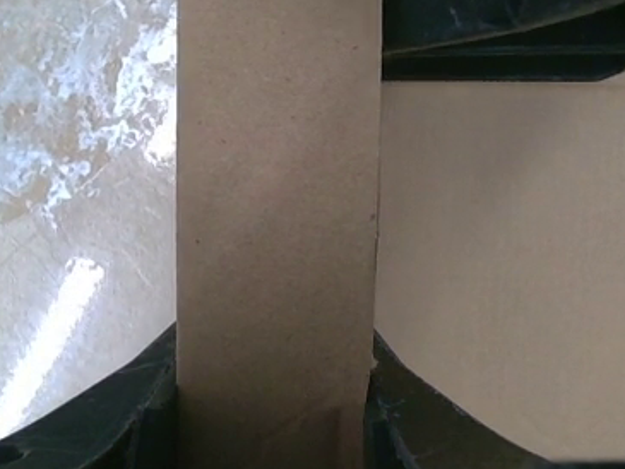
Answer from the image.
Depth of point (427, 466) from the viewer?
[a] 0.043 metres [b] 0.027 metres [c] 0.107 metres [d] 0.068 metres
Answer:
[d]
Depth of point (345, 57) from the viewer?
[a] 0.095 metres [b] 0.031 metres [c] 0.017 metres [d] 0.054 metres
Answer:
[a]
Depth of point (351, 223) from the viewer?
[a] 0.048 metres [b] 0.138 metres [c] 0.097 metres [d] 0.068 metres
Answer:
[c]
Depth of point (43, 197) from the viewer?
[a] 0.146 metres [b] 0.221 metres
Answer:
[b]
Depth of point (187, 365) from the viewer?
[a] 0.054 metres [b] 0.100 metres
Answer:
[b]
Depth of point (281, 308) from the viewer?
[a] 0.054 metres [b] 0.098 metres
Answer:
[b]
